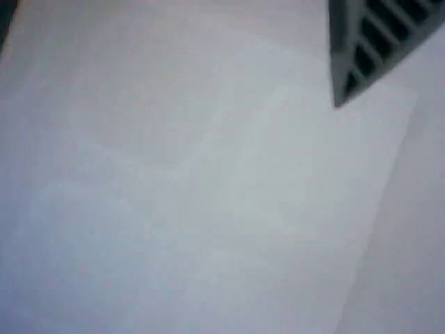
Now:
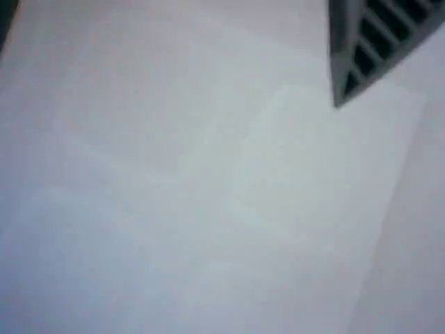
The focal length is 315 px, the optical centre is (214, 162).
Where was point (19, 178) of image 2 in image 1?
[28, 181]
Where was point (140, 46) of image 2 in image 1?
[145, 57]
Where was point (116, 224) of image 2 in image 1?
[121, 225]
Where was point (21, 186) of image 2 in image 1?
[31, 189]
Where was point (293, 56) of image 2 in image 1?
[288, 66]
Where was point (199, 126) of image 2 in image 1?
[201, 132]
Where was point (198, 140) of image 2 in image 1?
[199, 145]
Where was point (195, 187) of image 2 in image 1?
[196, 190]
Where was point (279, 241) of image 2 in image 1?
[277, 242]
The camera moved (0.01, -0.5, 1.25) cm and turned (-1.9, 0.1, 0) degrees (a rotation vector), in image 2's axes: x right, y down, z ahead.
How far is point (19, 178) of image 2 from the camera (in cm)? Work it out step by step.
Same point in image 1: (28, 181)
Lens distortion: small
Without the rotation = (28, 181) rotated by (1.9, -0.1, 0) degrees = (28, 171)
Disparity in x = 28 - 19 = 9 px, too small to triangulate
Depth ≈ 24.3 cm
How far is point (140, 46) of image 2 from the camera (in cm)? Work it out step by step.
Same point in image 1: (145, 57)
Lens distortion: small
Without the rotation = (145, 57) rotated by (1.9, -0.1, 0) degrees = (144, 45)
Disparity in x = 144 - 140 = 4 px, too small to triangulate
Depth ≈ 23.7 cm
